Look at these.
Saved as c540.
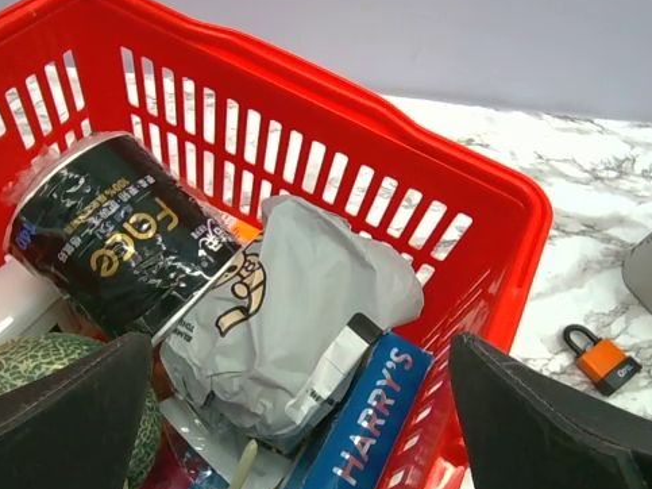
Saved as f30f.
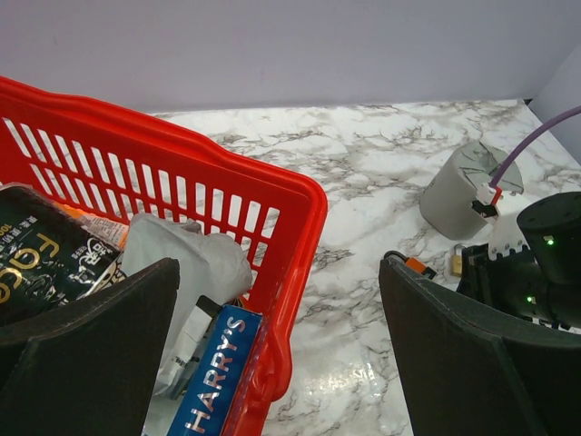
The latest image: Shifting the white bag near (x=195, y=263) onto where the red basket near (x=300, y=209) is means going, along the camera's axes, 76 millimetres to the right, 40 millimetres up and 12 millimetres forward.
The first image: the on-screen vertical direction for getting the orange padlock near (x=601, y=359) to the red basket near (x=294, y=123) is up
